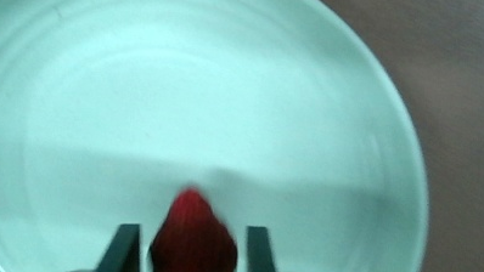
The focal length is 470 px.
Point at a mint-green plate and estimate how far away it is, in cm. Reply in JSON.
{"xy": [116, 72], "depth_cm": 18.2}
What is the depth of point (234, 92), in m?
0.18
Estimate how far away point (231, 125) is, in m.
0.18
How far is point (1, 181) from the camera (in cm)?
19.6
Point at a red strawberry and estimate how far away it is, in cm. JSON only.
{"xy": [191, 248], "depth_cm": 15.5}
